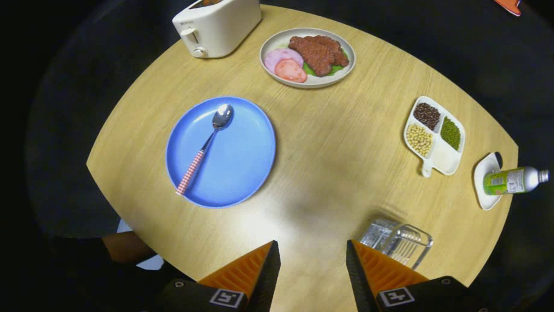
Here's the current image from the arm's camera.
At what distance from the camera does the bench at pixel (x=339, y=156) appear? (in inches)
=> about 12.6 in
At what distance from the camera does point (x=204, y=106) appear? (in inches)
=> about 13.8 in
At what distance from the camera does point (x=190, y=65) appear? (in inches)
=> about 16.5 in
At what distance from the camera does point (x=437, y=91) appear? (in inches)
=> about 13.2 in
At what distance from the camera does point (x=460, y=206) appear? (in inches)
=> about 10.2 in
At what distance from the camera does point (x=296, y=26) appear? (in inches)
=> about 16.8 in
